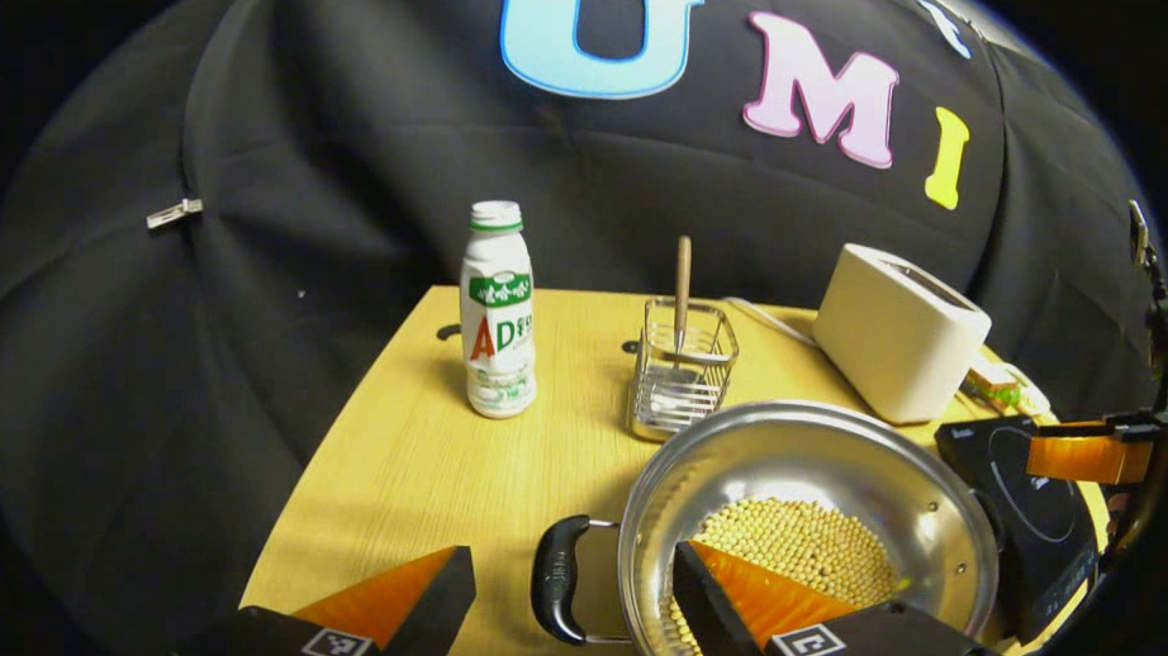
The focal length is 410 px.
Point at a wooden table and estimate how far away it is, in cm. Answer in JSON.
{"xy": [419, 461], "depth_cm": 29.5}
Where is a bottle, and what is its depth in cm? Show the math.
Position in the image: (497, 309)
Edge pixels: (459, 310), (532, 308)
Apparent span = √((532 - 459)² + (310 - 308)²) = 73 px
Physical span ≈ 5.3 cm
Depth = focal length · physical span / apparent span = 410 · 5.3 / 73 = 29.8 cm
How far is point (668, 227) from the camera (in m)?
0.65
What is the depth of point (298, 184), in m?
0.45
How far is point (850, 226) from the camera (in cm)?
65.0
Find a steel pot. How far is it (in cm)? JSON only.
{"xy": [812, 486], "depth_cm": 27.5}
